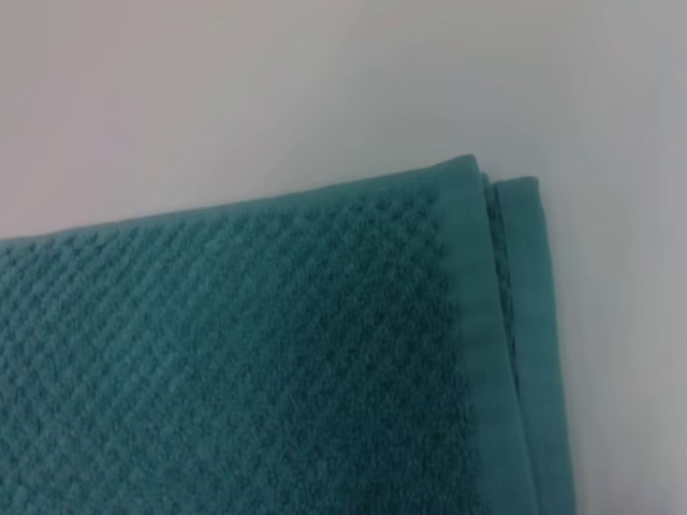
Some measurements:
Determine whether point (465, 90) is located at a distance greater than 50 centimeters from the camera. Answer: No
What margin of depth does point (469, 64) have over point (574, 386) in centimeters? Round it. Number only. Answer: 3
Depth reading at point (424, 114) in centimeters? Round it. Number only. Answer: 20
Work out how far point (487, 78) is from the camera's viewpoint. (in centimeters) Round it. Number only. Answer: 20
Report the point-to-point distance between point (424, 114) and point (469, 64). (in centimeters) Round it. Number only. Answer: 2
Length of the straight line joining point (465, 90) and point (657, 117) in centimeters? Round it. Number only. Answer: 5
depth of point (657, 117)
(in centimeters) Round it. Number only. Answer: 19
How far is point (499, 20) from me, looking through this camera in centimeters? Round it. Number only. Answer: 21
